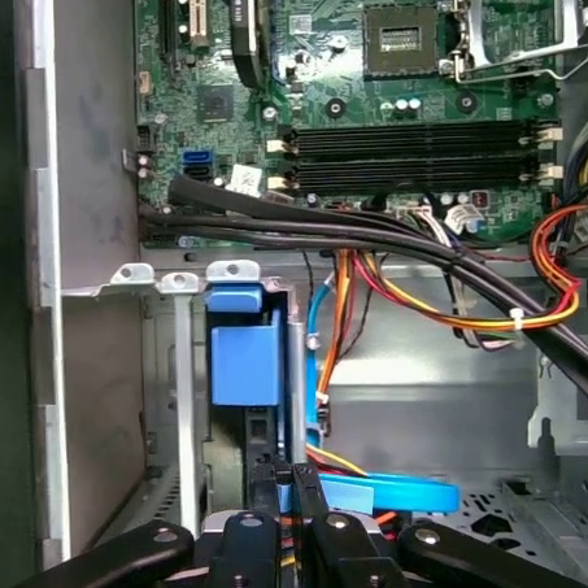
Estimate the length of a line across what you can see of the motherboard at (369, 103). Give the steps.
True span ≈ 24.5 cm
Edges: (138, 103), (557, 103)
Span in the image = 557 - 138 = 419 px
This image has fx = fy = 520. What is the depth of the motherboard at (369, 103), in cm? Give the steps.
Depth = focal length · true span / span in the image = 520 · 24.5 / 419 = 30.4 cm
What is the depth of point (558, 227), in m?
0.28
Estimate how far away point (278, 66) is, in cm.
30.5
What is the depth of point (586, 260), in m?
0.25
